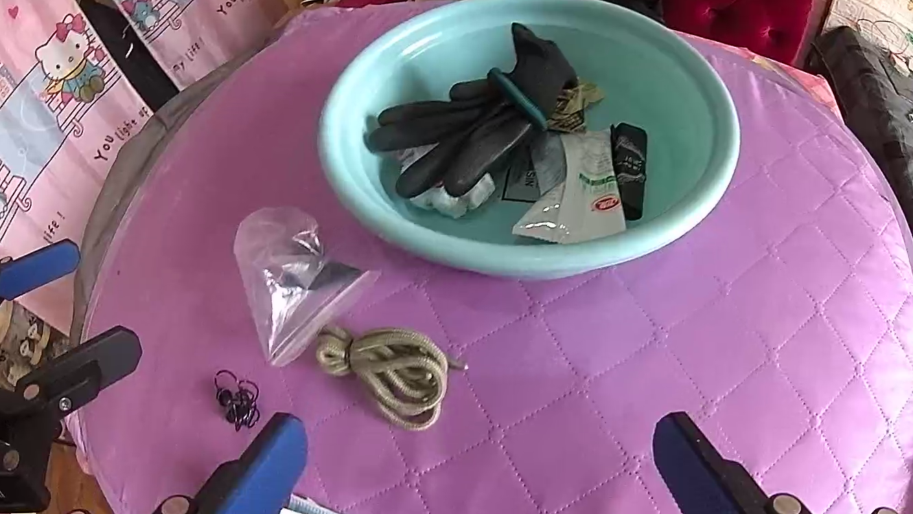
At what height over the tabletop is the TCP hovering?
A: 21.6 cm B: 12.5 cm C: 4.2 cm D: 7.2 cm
B
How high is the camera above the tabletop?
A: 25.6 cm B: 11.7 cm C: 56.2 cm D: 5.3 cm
A
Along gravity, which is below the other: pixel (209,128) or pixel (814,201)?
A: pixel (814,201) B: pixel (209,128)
A
